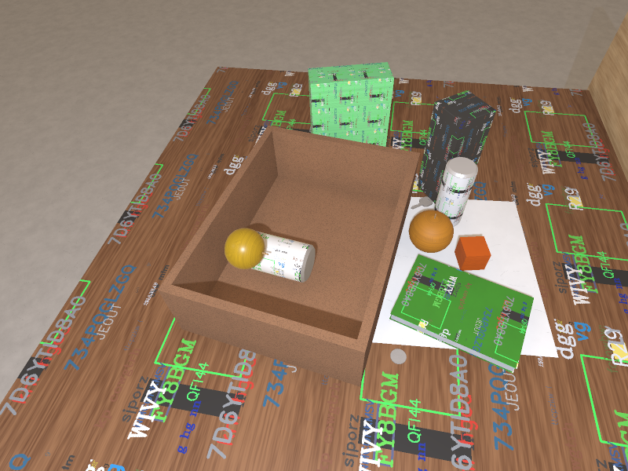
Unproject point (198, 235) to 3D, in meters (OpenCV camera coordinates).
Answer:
(-0.179, -0.001, 0.643)

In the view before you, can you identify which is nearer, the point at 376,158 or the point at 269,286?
the point at 269,286

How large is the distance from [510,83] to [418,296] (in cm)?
229.0

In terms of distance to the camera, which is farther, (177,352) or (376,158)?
(376,158)

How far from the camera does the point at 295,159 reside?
2.771 feet

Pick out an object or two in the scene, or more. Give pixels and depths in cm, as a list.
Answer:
- cube (472,253): 69.8 cm
- book (465,312): 65.6 cm
- box (352,101): 75.2 cm
- coin (398,356): 62.9 cm

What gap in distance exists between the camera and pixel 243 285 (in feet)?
2.362

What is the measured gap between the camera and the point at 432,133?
0.749 m

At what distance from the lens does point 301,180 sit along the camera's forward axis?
88.3 cm

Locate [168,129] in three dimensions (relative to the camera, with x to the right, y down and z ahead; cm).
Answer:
(-81.3, -59.4, 230.2)

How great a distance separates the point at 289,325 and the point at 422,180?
45.4 cm

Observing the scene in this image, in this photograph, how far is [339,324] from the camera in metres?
0.666

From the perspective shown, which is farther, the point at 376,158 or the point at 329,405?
the point at 376,158

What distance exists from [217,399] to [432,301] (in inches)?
14.31

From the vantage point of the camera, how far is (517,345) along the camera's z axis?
0.617 m

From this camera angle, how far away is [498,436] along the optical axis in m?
0.556

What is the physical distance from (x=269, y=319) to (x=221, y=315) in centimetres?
7.6

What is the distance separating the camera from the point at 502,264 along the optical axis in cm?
73.2
